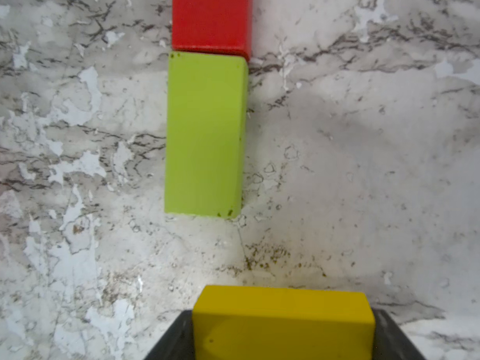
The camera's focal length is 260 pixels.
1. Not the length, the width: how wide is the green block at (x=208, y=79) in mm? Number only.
31
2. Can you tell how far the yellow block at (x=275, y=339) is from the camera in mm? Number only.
84
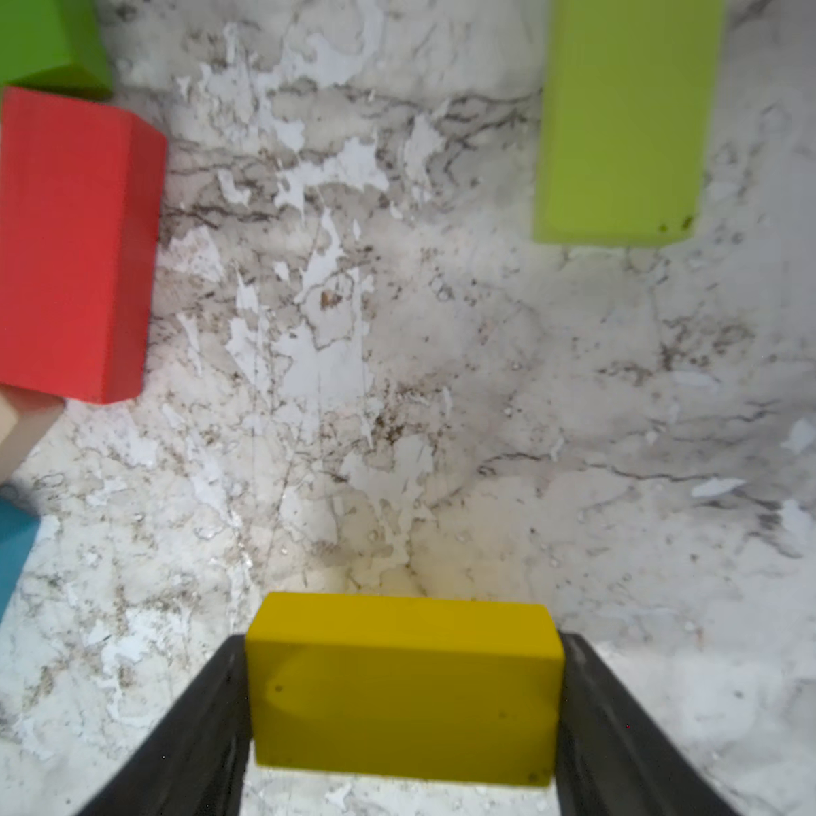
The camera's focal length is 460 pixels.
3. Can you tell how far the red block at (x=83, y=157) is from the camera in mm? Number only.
98
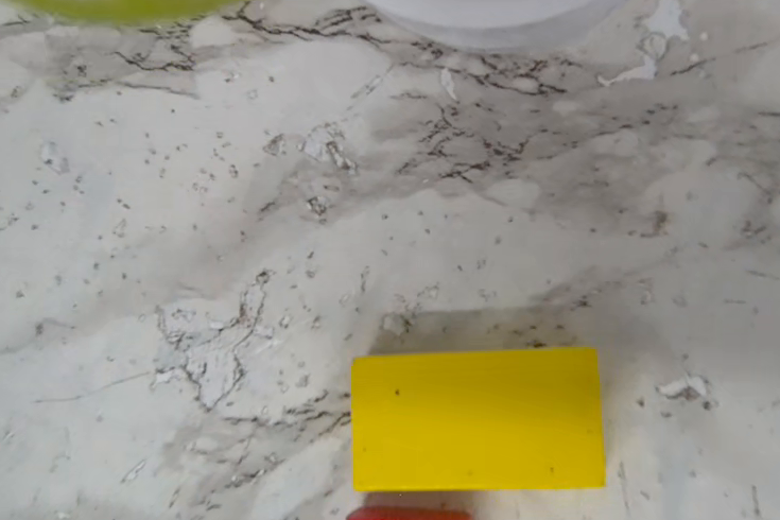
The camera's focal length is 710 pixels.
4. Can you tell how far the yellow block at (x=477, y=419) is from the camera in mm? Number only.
170
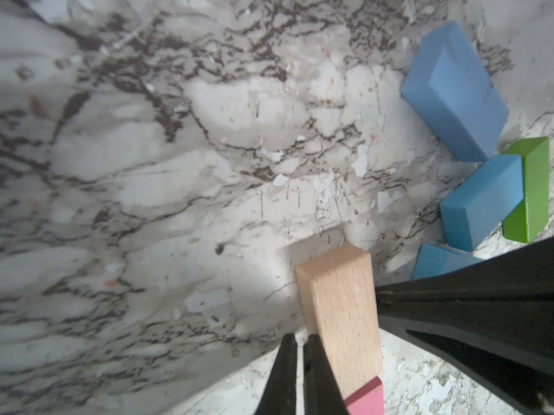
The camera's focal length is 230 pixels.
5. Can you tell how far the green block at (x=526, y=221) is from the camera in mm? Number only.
153
